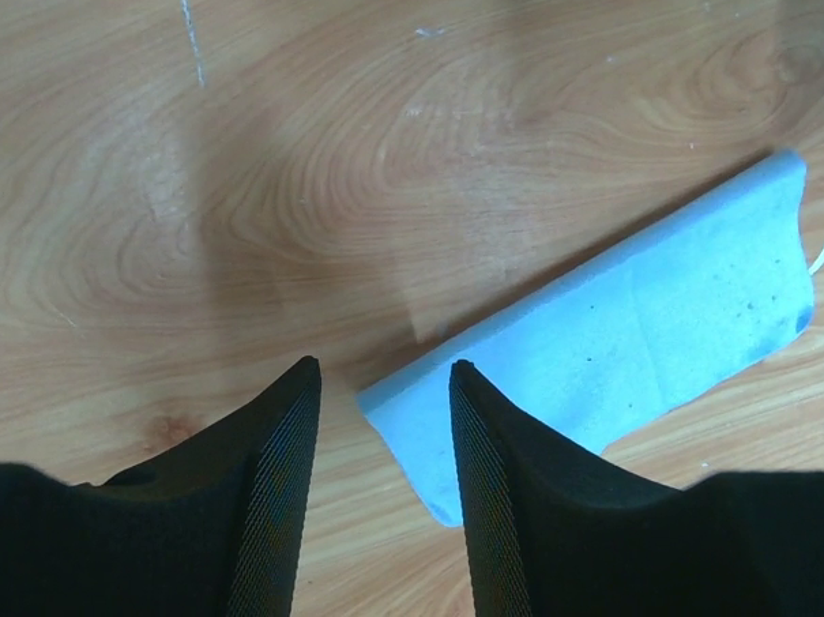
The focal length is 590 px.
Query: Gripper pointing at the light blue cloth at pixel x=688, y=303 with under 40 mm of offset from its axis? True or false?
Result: False
